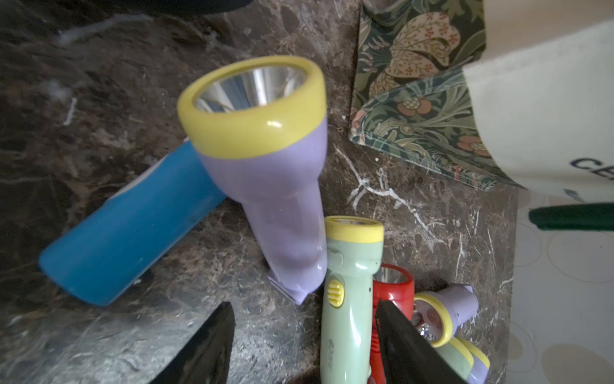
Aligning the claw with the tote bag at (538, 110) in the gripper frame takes 13.1 cm to the right and 7.2 cm up.
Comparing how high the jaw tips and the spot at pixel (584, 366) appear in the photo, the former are higher.
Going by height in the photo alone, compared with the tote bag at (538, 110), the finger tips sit lower.
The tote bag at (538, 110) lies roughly 16.2 cm from the fingertips.
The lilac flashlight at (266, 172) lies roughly 6.6 cm from the fingertips.
